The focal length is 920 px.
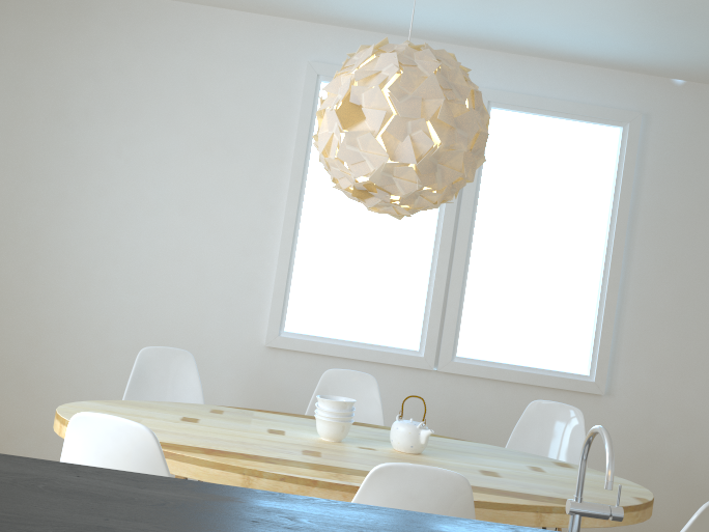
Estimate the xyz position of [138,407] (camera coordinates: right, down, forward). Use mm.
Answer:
(-836, 544, 3548)

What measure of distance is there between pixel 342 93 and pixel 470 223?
206cm

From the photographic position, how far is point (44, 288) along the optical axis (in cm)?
496

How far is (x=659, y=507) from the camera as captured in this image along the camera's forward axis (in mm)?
5165

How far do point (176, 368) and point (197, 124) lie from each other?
58.2 inches

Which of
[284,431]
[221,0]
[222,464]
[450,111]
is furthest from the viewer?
[221,0]

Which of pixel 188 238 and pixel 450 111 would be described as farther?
pixel 188 238

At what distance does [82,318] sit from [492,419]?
7.59ft

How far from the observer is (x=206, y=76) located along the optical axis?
16.4 ft

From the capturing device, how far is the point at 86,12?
196 inches

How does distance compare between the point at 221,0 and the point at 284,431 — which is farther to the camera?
the point at 221,0

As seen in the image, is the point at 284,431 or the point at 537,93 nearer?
the point at 284,431

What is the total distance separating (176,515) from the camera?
4.64ft

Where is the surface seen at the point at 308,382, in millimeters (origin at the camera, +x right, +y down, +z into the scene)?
(-254, 634, 5044)

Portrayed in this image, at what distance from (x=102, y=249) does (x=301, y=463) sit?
2434 mm

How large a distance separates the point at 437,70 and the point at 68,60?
2.66 metres

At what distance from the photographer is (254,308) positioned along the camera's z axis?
502 cm

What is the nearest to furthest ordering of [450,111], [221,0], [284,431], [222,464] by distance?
[222,464] → [450,111] → [284,431] → [221,0]

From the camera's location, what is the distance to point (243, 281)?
502 cm

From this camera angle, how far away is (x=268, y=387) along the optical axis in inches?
198

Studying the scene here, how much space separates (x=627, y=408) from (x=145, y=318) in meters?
2.70

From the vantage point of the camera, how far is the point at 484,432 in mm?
5103

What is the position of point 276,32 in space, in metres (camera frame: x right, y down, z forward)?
(-0.43, -1.29, 5.03)
